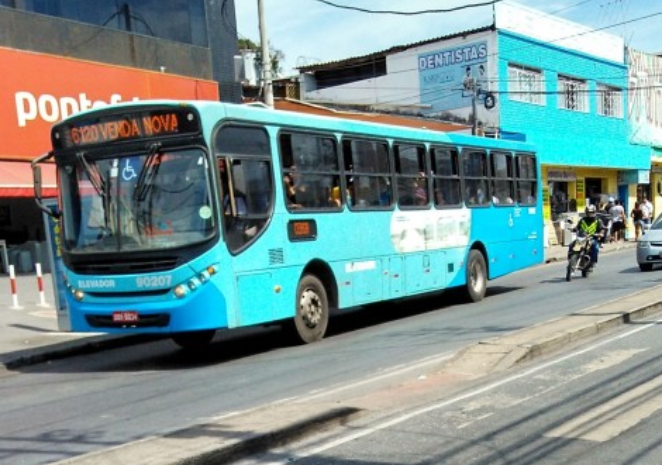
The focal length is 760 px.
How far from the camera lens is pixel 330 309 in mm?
12192

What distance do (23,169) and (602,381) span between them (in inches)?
727

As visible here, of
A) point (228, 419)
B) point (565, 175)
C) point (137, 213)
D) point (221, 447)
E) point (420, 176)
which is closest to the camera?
point (221, 447)

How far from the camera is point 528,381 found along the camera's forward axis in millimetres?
7878

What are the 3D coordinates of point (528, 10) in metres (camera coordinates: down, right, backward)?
(-9.65, 8.61, -33.91)

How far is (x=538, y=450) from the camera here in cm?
559

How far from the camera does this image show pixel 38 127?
22853 mm

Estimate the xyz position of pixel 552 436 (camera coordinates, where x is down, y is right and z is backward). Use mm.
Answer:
(1582, 1723, -5925)

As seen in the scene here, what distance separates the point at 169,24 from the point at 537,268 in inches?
629

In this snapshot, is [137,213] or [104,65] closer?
[137,213]

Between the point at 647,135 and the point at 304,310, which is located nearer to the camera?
the point at 304,310

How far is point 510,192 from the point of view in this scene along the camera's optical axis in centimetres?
1739

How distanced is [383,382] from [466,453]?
268 cm

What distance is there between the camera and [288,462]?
5.52 metres

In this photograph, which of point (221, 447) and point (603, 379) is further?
point (603, 379)

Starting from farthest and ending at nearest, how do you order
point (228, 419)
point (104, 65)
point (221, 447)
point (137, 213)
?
point (104, 65)
point (137, 213)
point (228, 419)
point (221, 447)

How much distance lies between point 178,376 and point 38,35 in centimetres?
1775

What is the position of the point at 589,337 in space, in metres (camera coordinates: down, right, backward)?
(1.40, 3.43, -10.20)

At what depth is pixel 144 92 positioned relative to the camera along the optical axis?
2622 centimetres

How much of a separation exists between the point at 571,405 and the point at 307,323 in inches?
205

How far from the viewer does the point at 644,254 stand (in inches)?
752

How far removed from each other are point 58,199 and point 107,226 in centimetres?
124

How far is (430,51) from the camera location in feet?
112
